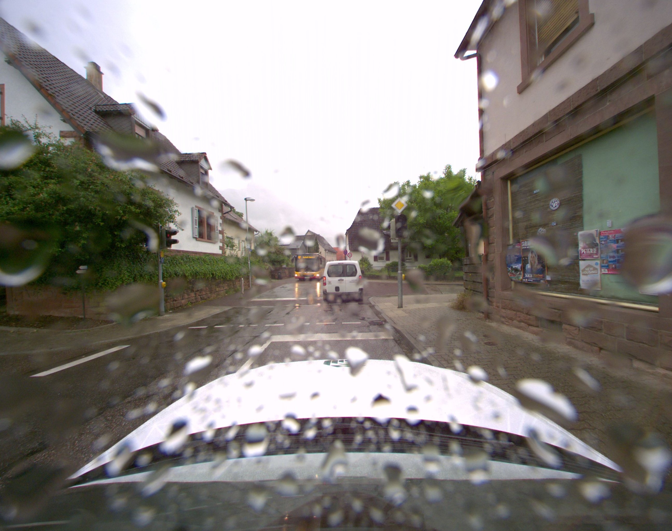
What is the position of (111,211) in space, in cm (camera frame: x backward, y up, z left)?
(-659, 137, 602)

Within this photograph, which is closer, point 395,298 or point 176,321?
point 176,321

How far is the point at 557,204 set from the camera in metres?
4.27

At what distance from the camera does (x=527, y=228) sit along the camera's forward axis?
16.3ft

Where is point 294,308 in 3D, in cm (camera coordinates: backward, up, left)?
(-966, -169, 178)

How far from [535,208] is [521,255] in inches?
37.2

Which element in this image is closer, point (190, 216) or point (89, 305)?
point (89, 305)

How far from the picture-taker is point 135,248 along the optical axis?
820 cm

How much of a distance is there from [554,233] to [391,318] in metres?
4.10

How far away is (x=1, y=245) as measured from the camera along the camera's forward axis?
5.72 meters

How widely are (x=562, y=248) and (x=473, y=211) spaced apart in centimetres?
368

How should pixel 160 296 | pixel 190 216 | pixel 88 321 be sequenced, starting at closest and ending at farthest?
1. pixel 88 321
2. pixel 160 296
3. pixel 190 216

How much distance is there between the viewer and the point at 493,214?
18.6ft

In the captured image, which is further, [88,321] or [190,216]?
[190,216]

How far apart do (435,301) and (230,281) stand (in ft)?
38.1

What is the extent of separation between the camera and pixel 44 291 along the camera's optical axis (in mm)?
7301

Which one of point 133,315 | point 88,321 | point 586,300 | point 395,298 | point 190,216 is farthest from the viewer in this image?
point 190,216

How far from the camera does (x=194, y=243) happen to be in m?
15.2

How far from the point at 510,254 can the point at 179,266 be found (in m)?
11.5

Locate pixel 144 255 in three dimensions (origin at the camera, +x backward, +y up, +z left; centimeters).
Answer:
(-873, 30, 683)

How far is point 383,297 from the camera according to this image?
12.0 metres

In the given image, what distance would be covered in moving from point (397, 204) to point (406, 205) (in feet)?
1.01

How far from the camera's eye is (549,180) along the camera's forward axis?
4.43 m
